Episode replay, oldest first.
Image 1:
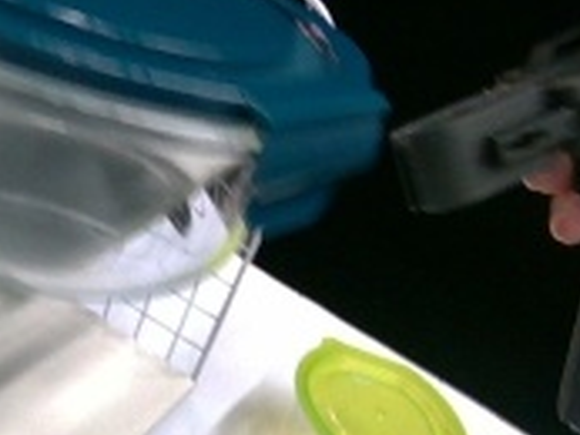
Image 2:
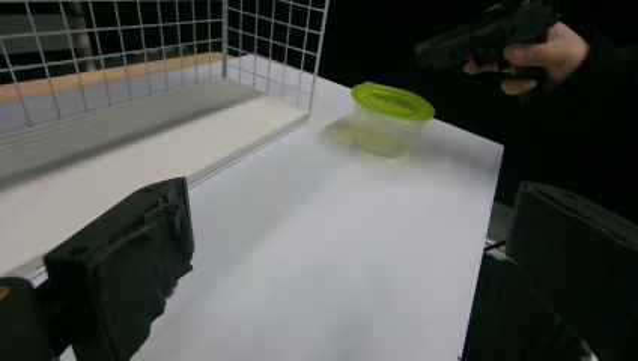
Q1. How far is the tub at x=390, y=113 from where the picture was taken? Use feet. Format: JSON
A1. {"result_ft": 1.2}

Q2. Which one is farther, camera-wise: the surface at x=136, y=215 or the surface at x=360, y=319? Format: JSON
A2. {"result": "surface at x=360, y=319"}

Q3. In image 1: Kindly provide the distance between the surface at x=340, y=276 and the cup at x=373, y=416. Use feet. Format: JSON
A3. {"result_ft": 2.9}

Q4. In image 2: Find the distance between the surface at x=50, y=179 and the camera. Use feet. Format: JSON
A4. {"result_ft": 0.8}

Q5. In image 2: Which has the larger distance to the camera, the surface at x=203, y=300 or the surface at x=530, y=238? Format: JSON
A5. {"result": "surface at x=203, y=300"}

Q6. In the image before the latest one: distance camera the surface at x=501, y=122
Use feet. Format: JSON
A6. {"result_ft": 0.7}

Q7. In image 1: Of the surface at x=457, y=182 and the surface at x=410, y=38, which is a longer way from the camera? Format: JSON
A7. {"result": "surface at x=410, y=38"}

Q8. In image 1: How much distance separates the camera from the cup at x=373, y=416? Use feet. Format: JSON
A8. {"result_ft": 1.4}

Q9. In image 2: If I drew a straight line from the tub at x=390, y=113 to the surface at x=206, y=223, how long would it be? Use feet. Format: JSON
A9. {"result_ft": 0.7}

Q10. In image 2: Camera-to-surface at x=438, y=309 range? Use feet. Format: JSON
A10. {"result_ft": 0.8}

